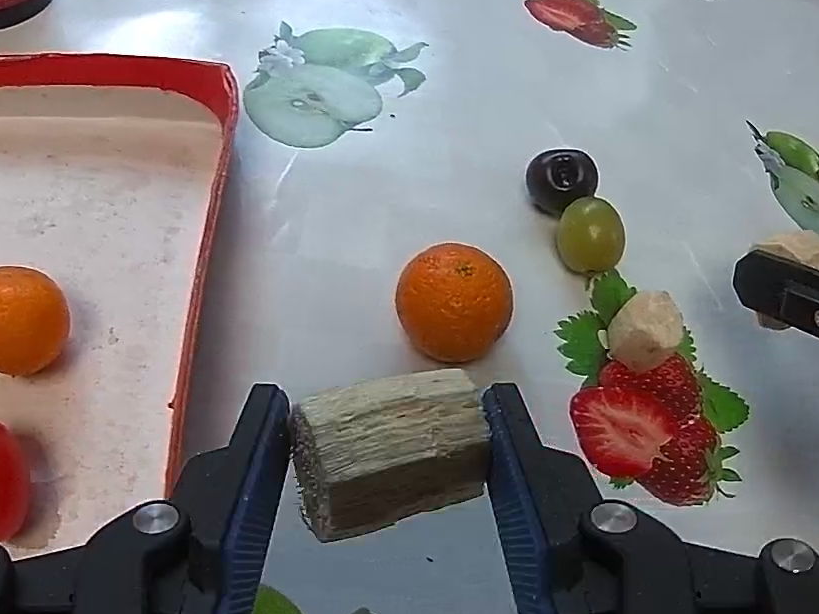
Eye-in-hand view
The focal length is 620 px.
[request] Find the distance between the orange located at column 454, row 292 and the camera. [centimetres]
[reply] 17.6 cm
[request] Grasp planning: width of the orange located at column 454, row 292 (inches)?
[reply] 1.4 in
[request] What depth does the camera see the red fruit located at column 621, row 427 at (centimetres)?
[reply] 18.5 cm
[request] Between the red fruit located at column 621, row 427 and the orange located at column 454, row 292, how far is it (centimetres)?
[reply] 7.4 cm
